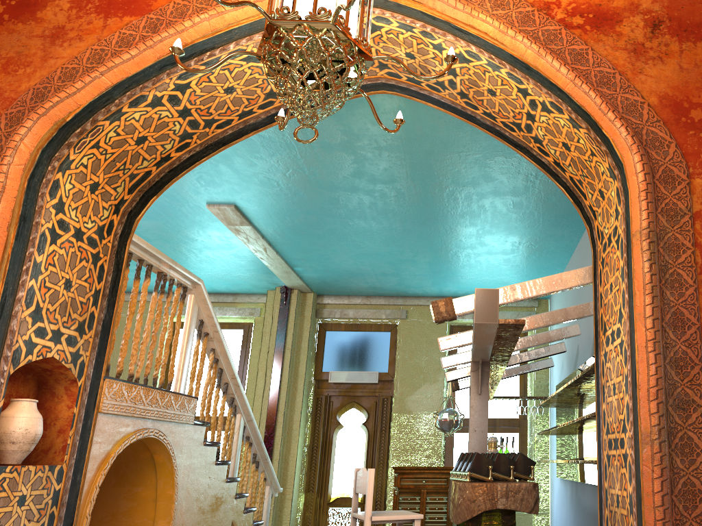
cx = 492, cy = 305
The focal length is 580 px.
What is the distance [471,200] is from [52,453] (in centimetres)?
472

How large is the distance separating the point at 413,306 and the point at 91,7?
7.89 m

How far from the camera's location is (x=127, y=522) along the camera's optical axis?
5237 mm

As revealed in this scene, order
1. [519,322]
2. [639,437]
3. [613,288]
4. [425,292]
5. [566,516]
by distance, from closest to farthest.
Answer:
[639,437] < [613,288] < [519,322] < [566,516] < [425,292]

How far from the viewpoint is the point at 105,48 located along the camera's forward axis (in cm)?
359

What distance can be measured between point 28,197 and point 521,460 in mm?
3755

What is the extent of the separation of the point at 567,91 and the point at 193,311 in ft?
13.8

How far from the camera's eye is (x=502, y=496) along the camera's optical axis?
4222mm

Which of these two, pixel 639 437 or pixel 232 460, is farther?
pixel 232 460

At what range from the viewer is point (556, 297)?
34.4 feet

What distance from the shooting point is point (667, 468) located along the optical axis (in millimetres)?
3050

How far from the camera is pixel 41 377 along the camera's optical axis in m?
3.91

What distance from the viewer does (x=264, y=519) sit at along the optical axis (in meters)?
8.02

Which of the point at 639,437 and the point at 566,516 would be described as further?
the point at 566,516

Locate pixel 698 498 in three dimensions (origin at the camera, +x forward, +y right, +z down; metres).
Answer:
(3.05, 1.09, 1.01)

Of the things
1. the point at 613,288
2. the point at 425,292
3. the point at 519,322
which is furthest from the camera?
the point at 425,292

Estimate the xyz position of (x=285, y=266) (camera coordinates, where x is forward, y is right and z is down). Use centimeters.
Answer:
(939, -333, -62)

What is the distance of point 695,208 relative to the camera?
3.49 m

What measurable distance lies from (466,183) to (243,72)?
2913 millimetres

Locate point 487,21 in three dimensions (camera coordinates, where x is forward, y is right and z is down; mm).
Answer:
(3696, -61, -1794)

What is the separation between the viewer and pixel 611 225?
3.98m

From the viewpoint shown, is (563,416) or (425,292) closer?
(563,416)

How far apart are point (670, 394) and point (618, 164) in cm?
148
